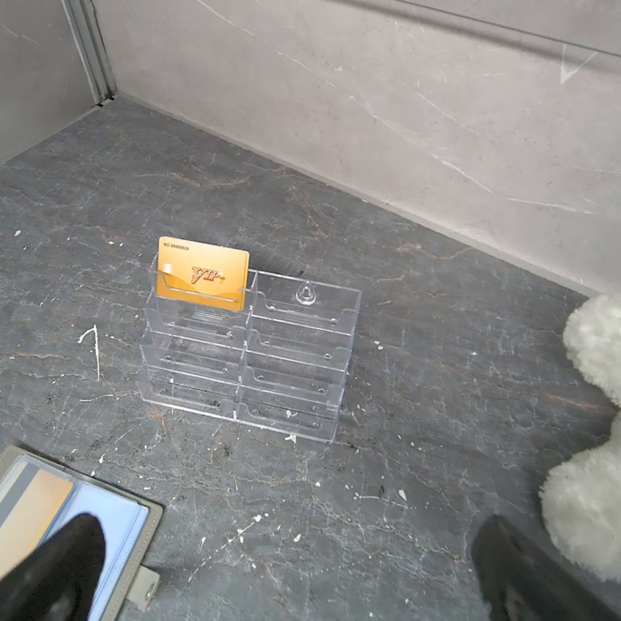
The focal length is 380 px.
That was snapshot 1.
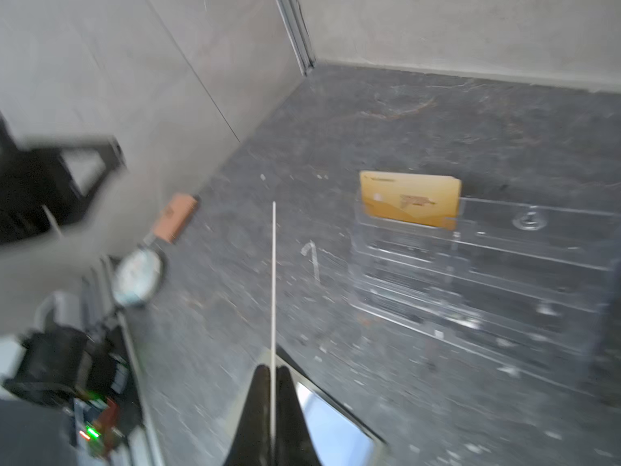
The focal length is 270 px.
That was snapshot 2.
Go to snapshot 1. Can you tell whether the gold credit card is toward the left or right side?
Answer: left
